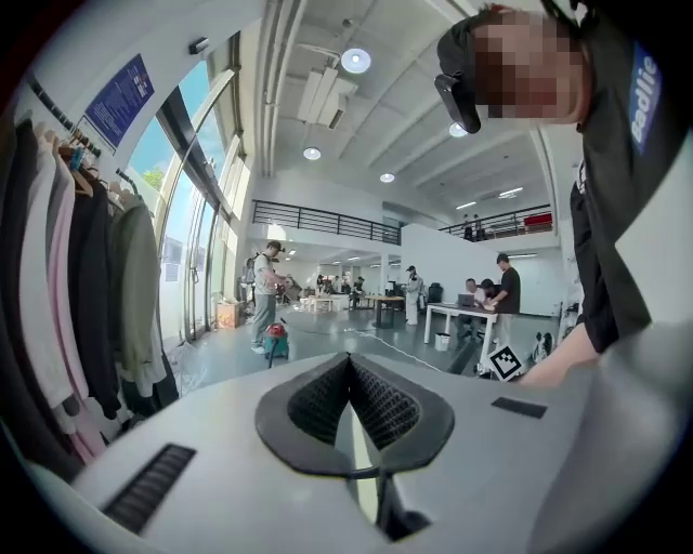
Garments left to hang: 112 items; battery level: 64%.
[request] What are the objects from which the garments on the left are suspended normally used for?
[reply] They are clothes hangers, which are normally used for hanging garments so that they keep their shape.
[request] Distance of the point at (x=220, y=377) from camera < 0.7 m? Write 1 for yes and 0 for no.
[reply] 0
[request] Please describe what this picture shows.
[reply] The picture shows a wide-angle view past a dark-tipped gripper into a bright, high-ceilinged workspace, with a rack of clothes on the left, several people standing or sitting near tables, and a person wearing a head-mounted device close by on the right.
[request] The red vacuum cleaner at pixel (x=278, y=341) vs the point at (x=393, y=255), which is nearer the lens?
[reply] The red vacuum cleaner at pixel (x=278, y=341)
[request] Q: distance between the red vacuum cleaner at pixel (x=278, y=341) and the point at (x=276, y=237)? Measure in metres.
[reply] Approx. 4.06 m
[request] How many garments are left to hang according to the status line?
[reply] According to the status line, 112 items are left to hang.
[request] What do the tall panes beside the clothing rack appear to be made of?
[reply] They appear to be made of transparent glass.
